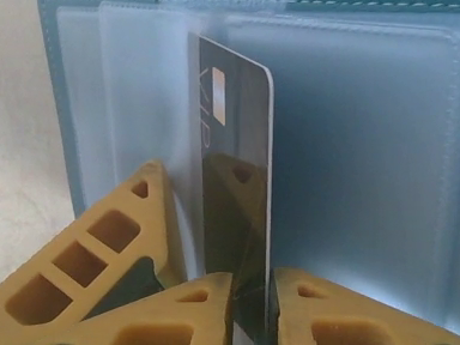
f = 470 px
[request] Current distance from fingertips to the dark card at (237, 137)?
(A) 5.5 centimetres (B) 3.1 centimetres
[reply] B
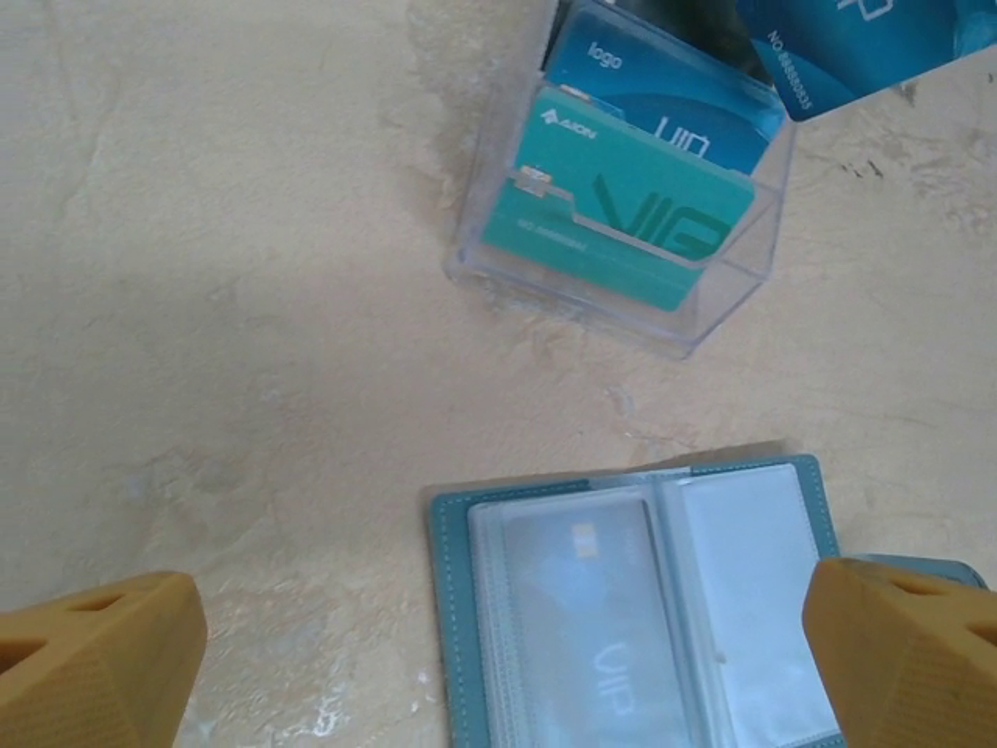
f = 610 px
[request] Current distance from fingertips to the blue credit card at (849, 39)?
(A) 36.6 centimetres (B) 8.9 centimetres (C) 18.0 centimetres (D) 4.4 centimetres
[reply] C
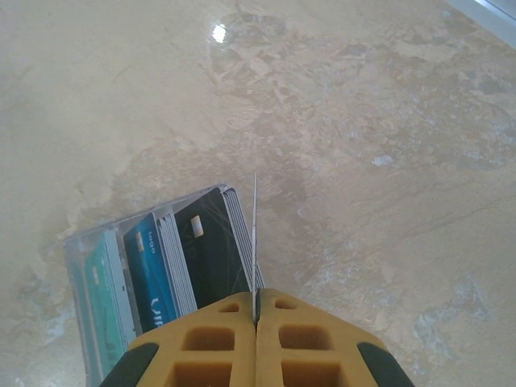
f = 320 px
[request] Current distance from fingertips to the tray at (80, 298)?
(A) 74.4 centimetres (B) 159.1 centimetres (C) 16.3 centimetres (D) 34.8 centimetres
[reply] C
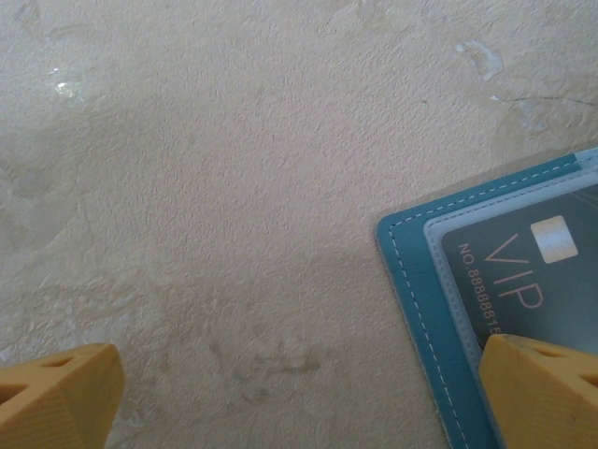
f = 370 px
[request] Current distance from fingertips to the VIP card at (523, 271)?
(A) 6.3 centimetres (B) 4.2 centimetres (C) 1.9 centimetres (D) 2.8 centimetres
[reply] A
